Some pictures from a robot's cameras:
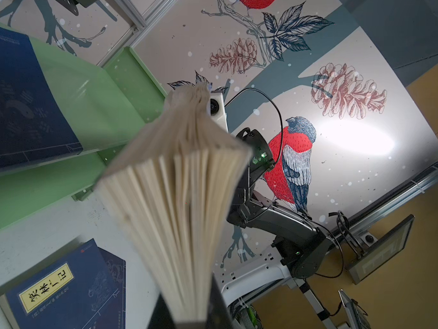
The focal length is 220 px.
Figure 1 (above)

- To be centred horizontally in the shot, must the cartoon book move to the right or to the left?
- Right.
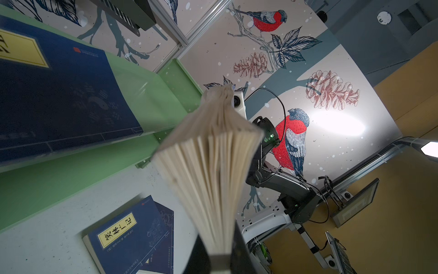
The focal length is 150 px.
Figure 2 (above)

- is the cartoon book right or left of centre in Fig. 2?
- Left.
